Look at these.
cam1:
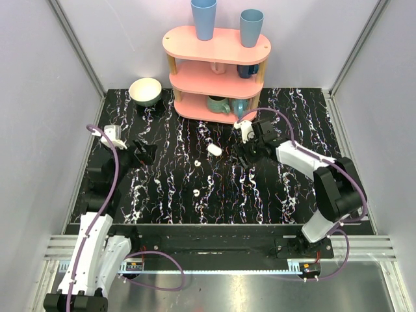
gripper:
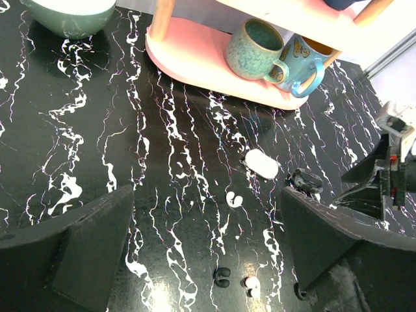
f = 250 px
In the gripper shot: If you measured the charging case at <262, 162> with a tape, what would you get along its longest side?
70 mm

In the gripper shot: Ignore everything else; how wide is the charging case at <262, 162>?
39 mm

